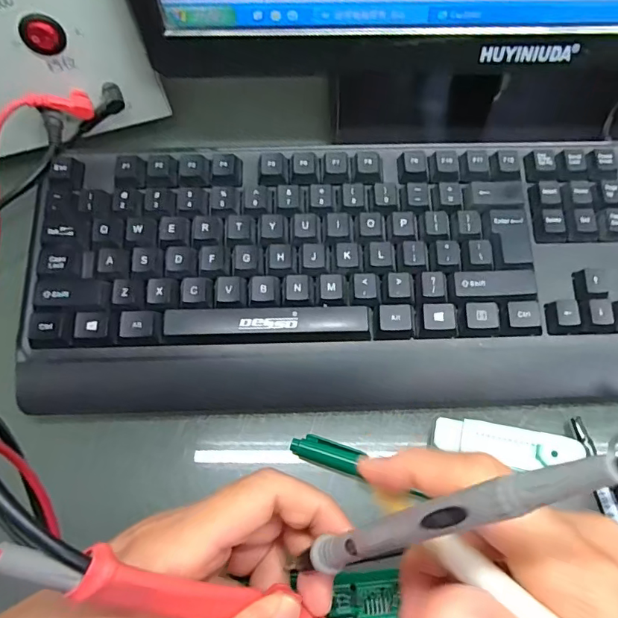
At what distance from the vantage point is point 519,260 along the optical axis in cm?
26.9

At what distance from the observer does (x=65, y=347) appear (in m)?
0.273

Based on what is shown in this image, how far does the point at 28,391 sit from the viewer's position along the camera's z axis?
275mm

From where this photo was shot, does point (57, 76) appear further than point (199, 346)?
Yes

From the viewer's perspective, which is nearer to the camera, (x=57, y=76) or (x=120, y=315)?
(x=120, y=315)

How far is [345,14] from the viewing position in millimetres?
281

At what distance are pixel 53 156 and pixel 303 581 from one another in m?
0.287

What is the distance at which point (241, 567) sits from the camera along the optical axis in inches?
7.26

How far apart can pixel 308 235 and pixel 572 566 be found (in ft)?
0.694

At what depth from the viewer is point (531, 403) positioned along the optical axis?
264 mm

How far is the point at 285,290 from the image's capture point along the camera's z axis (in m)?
0.271

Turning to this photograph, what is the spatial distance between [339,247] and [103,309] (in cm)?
13.6

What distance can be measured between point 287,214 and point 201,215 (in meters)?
0.050

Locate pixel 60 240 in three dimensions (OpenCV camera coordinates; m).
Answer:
(-0.140, -0.036, 0.292)

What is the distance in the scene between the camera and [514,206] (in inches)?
11.05

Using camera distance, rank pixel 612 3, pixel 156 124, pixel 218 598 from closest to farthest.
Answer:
pixel 218 598 < pixel 612 3 < pixel 156 124

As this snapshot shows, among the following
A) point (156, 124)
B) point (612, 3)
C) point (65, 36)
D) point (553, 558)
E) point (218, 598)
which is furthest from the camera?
point (156, 124)

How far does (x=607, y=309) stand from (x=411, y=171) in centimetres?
13.9

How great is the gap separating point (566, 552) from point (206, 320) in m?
0.204

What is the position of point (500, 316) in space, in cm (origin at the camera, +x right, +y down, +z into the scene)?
(10.8, 0.5, 25.8)

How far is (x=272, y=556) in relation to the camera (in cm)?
18.7

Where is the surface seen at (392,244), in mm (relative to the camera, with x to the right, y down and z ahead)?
(50, -36, 277)

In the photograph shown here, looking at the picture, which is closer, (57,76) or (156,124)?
(57,76)
